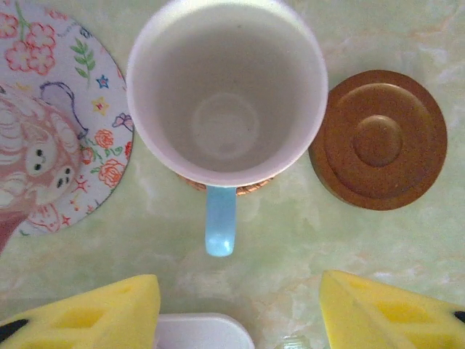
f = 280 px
[request] Robot: what's my move to the cup near x=220, y=51 in my own frame, on all axes in millimetres? Digits only. Use signs: + is left and down and forward.
[reply] 9, -69, 92
[request] Is the white tray near x=179, y=331 sitting left or right of the fingertips?
[reply] left
[request] From the fingertips, how far forward (along the gripper axis) is the white tray near x=179, y=331 in millimetres? Digits only.
[reply] 79
[request] Does the extended centerline of the gripper come within 20 mm of the handle near x=220, y=227? True or false?
[reply] true
[request] In the gripper frame, how far must I translate up or down so I'm aligned with the white tray near x=179, y=331 in millimetres? Digits only. Positive means down.
[reply] 131
